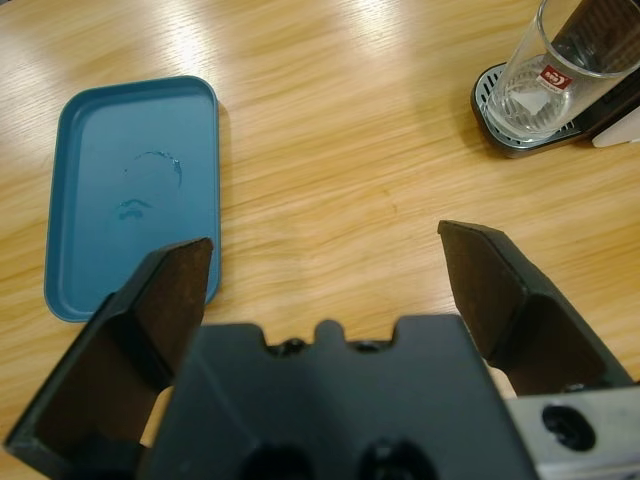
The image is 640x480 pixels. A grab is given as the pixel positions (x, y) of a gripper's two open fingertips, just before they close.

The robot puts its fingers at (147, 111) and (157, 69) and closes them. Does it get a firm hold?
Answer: Yes

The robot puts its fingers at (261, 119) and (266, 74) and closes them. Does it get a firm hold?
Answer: No

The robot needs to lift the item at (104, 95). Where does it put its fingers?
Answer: [[49, 153], [81, 152]]

